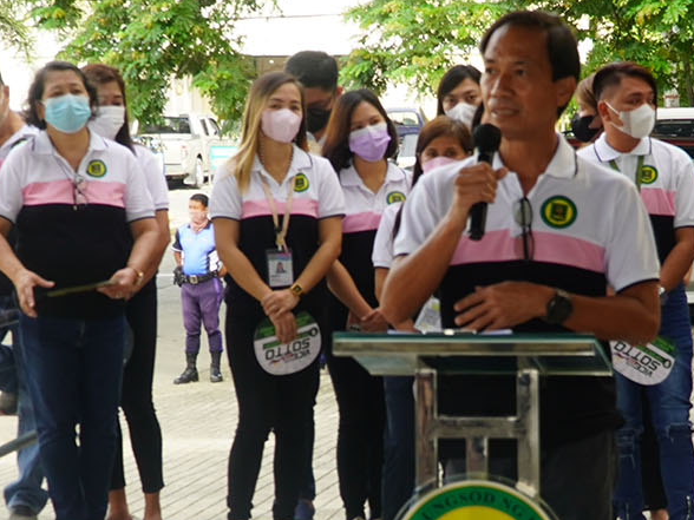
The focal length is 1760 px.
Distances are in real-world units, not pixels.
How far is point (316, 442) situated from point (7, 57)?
41.8m

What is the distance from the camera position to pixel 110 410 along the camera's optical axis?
6.96 metres

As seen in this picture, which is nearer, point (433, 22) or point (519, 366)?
point (519, 366)

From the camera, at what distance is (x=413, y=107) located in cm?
3902

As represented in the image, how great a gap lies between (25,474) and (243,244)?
1.52 meters

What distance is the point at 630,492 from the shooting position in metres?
6.89

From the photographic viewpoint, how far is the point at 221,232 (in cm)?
692

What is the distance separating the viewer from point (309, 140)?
24.6 ft

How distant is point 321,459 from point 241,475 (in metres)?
3.26

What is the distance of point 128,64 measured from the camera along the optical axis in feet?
56.5

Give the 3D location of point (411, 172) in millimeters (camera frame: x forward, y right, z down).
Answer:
(7092, 258, -349)

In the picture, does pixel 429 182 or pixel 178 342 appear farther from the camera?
pixel 178 342

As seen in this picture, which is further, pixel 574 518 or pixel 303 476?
pixel 303 476

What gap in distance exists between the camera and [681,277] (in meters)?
6.52

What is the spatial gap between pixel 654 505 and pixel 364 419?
1.27m

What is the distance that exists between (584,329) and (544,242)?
222mm

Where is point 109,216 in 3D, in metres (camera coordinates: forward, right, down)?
(6.96, -0.91, -0.16)

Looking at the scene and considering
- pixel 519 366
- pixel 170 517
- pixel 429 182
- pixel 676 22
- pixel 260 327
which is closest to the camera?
pixel 519 366

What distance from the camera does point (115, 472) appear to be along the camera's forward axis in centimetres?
738

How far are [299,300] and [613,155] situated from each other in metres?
1.34

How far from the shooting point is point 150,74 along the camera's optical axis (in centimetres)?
1740

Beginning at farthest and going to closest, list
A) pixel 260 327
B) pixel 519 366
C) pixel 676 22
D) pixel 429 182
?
pixel 676 22
pixel 260 327
pixel 429 182
pixel 519 366

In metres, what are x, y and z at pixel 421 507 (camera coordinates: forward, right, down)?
(3.19, 0.13, 0.45)
